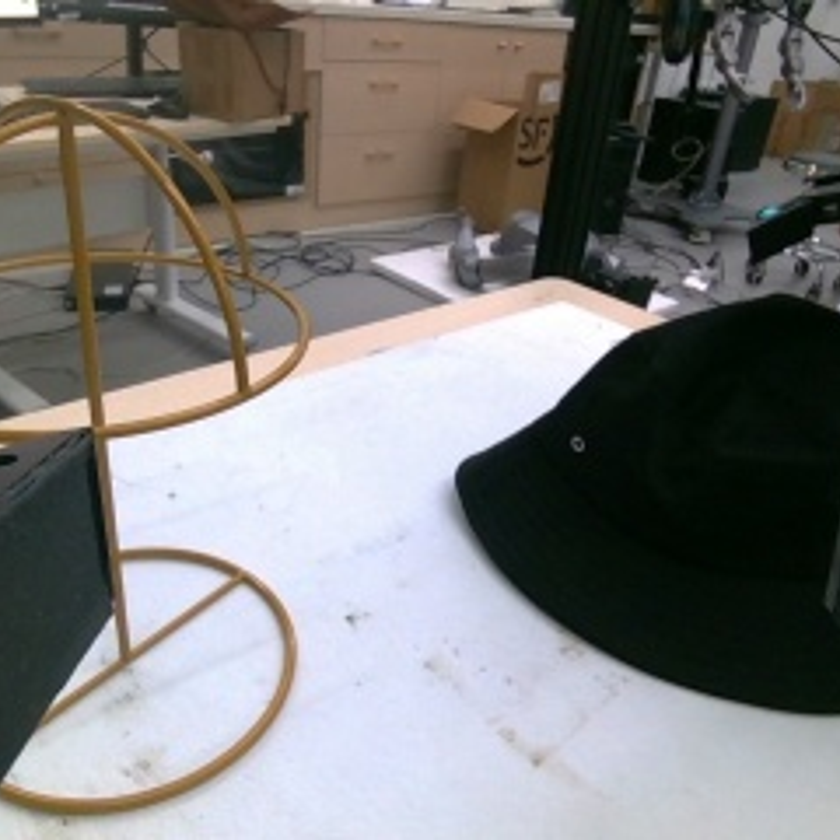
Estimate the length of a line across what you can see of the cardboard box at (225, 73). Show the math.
True size ≈ 25.8 cm
Edges: (183, 73), (302, 73)
Size in pixels = 302 − 183 = 119 px
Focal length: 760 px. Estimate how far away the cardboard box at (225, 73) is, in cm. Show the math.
Distance from the camera = focal length × true size ÷ size in pixels = 760 × 25.8 ÷ 119 = 164.8 cm
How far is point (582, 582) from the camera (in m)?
0.43
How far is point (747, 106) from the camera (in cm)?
358.1
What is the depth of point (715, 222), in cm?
343.0
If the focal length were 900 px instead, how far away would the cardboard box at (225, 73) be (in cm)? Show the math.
Distance from the camera = focal length × true size ÷ size in pixels = 900 × 25.8 ÷ 119 = 195.1 cm
